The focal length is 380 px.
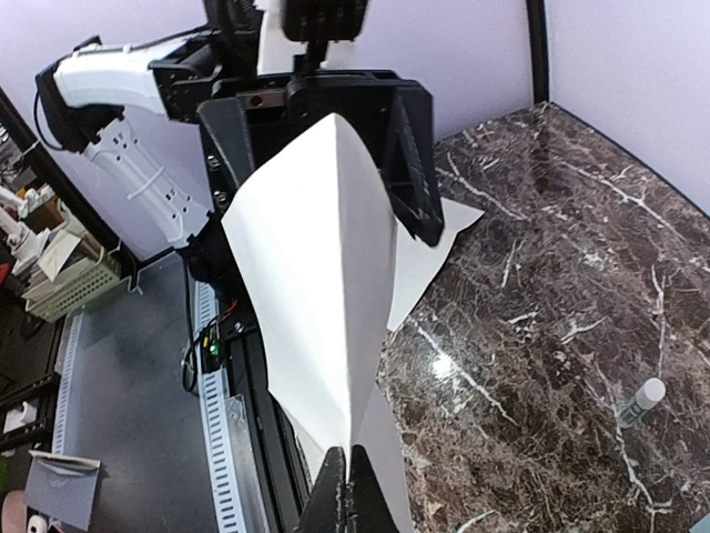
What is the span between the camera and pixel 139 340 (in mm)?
617

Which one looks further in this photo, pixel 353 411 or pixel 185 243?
pixel 185 243

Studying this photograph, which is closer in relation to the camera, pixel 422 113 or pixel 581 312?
pixel 422 113

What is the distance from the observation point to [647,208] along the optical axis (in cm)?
46.7

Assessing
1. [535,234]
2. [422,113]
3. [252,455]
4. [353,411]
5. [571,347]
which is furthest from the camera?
[535,234]

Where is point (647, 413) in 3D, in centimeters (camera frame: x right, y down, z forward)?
(33.6, 16.2, 30.7)

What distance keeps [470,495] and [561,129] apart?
0.671m

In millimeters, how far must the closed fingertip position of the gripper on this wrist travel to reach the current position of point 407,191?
112

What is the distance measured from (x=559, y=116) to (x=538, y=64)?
136mm

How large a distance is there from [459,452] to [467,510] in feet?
0.213

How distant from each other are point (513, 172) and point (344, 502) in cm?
64.7

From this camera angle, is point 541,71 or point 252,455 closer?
point 252,455

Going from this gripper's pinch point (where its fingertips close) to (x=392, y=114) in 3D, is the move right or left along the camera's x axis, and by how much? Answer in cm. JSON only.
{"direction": "right", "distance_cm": 2.3}

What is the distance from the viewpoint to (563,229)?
1.638ft

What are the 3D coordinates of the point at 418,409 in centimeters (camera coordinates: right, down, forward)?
(8.5, 16.2, 41.0)

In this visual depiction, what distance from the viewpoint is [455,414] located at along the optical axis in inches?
15.40

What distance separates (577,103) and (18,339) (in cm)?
349.9

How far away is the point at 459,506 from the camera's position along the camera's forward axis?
324 millimetres

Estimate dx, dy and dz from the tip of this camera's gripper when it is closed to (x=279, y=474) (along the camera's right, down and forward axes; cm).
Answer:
(-7.8, 19.4, 30.9)

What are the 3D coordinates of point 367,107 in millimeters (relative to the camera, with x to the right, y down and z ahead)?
(11, -79, 177)

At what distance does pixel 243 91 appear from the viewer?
170 millimetres

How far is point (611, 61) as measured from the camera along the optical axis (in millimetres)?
504

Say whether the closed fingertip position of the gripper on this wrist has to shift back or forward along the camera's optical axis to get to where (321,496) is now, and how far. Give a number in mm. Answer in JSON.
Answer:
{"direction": "back", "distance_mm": 25}

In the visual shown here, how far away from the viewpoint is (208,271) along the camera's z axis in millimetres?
518

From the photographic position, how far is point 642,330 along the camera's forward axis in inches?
14.41

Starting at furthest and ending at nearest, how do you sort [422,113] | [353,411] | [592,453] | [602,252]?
[602,252] → [592,453] → [422,113] → [353,411]

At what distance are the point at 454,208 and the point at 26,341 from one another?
3014 mm
